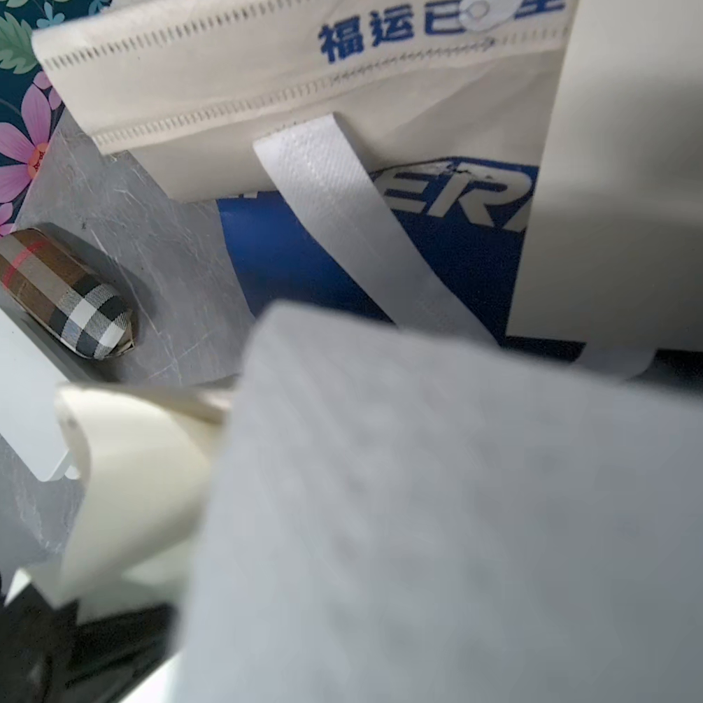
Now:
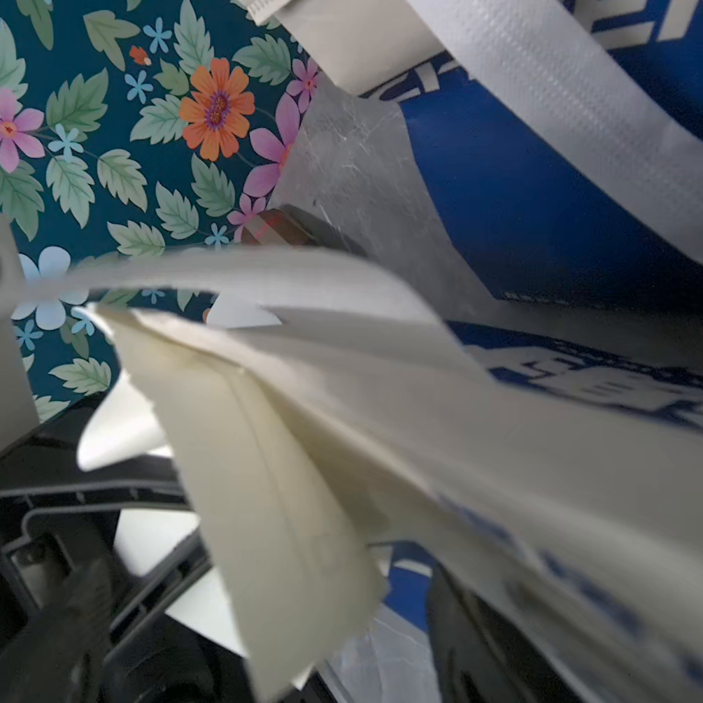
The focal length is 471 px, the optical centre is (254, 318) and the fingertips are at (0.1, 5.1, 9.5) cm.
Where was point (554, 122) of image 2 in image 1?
[358, 265]
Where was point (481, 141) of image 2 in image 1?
[288, 247]
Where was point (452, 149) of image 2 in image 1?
[260, 246]
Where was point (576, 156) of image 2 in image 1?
[366, 284]
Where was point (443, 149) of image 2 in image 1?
[252, 244]
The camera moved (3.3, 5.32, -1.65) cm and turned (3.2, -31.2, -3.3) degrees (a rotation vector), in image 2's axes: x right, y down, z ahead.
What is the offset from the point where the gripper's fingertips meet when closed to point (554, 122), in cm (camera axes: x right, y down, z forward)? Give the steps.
Same point in image 1: (358, 265)
Lens distortion: small
Without the rotation = (358, 265) rotated by (-3.2, 31.2, 3.3) degrees = (705, 296)
Parallax in y = 296 - 122 = 174 px
Pixels from centre = 296 - 318 = -22 px
Depth = (focal length · move down - pixels from centre · move ahead) / parallax = (471 · 5.32 - (-22) · (-1.65)) / 174 = (2505.72 - 36.3) / 174 = 2469.42 / 174 = 14.2 cm
Right of the camera ≈ 9.0 cm
Down from the camera ≈ -5.5 cm
Offset = (right, down, depth) - fingertips = (9.0, -5.5, 14.2) - (0.1, 5.1, 9.5) = (8.9, -10.6, 4.7) cm
Between the fingers? no
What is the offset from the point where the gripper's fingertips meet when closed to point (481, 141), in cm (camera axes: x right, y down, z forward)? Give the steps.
Same point in image 1: (288, 247)
Lens distortion: small
Without the rotation = (288, 247) rotated by (-3.2, 31.2, 3.3) degrees = (591, 273)
Parallax in y = 273 - 141 = 132 px
Pixels from centre = 273 - 318 = -45 px
Depth = (focal length · move down - pixels from centre · move ahead) / parallax = (471 · 5.32 - (-45) · (-1.65)) / 132 = (2505.72 - 74.25) / 132 = 2431.47 / 132 = 18.4 cm
Right of the camera ≈ 8.9 cm
Down from the camera ≈ -6.4 cm
Offset = (right, down, depth) - fingertips = (8.9, -6.4, 18.4) - (0.1, 5.1, 9.5) = (8.8, -11.5, 8.9) cm
Between the fingers? no
